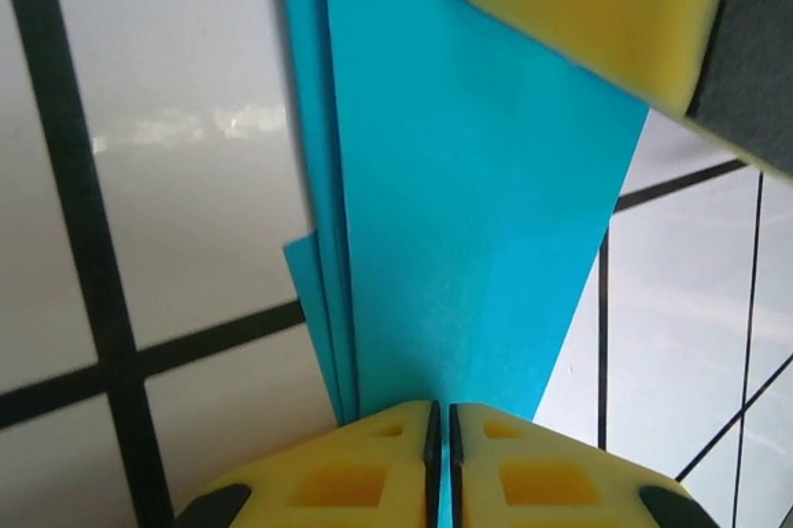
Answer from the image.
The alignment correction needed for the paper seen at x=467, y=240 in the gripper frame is 0.4 cm to the right and 2.8 cm up.
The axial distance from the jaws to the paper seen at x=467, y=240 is 1.7 cm.
